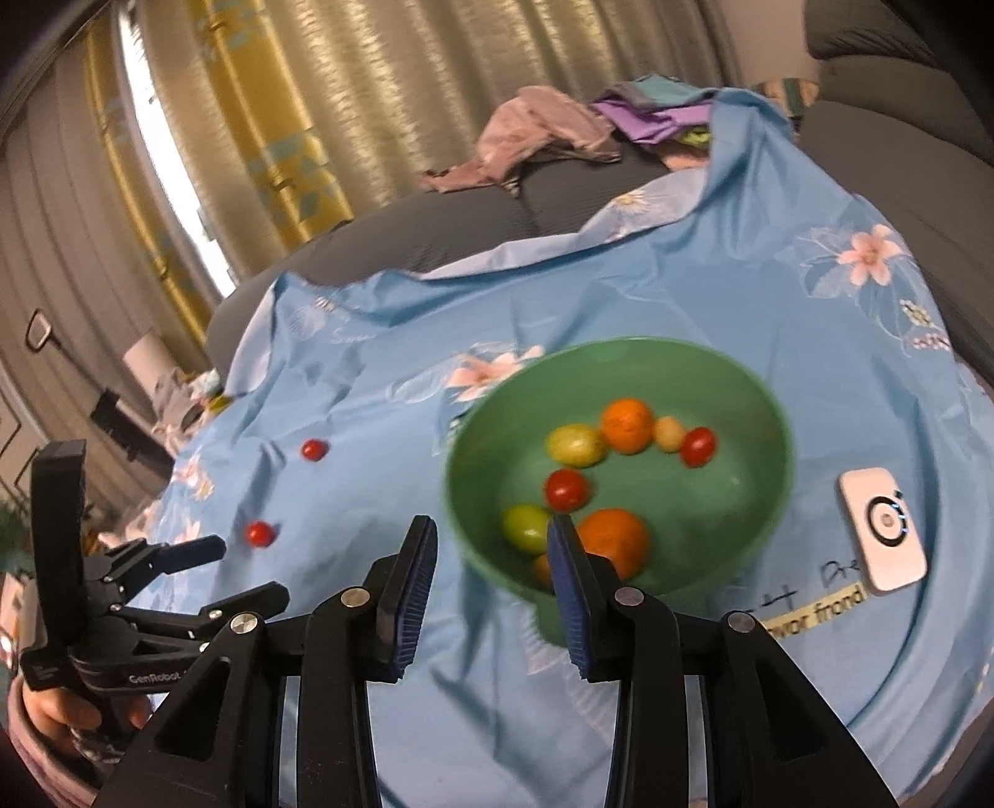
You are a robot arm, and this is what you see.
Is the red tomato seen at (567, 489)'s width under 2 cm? Nope
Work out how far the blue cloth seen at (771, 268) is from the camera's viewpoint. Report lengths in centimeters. Approx. 41.6 cm
